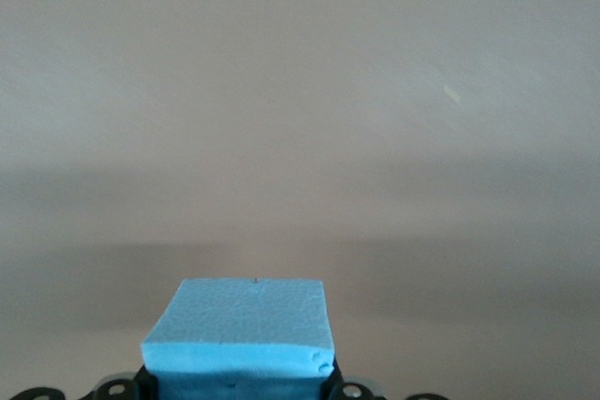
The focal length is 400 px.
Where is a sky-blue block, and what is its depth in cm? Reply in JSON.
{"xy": [239, 351], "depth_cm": 12.4}
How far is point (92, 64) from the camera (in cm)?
28.3
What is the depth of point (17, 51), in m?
0.281
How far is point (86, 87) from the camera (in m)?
0.286
